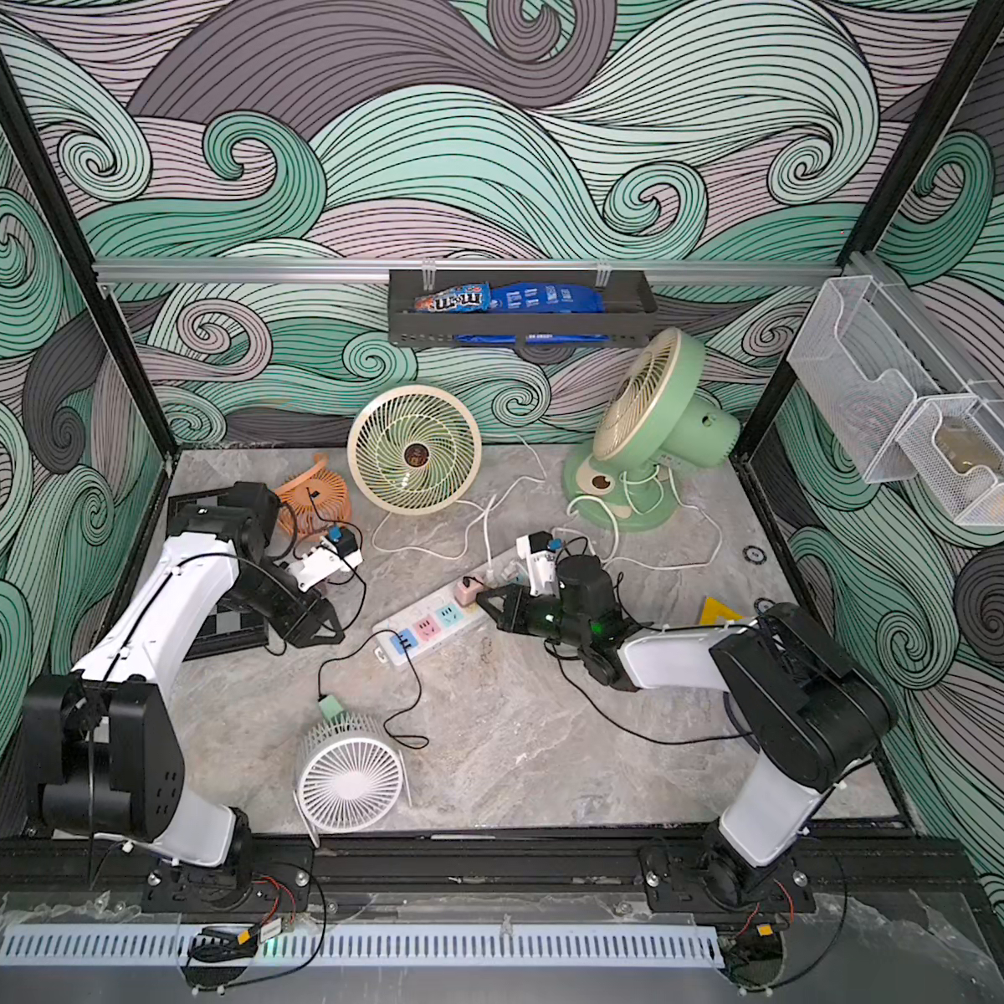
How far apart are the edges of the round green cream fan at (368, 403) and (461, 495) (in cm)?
22.9
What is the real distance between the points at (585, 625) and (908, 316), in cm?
60.6
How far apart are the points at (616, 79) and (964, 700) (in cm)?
91.4
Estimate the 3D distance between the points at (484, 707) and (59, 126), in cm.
100.2
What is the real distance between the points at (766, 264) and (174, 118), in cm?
90.7
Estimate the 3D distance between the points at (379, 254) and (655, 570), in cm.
70.1
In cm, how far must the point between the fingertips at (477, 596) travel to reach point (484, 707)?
16.2
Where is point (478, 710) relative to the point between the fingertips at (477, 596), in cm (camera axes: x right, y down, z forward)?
-0.1, 16.2, -3.1
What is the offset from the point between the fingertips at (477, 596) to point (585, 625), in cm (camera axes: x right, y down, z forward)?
11.7, 0.6, -18.1
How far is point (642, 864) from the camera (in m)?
0.756
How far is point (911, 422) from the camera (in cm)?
73.2
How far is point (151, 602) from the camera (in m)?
0.512
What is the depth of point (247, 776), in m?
0.828
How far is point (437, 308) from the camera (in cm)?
93.7
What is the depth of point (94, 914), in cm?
72.1
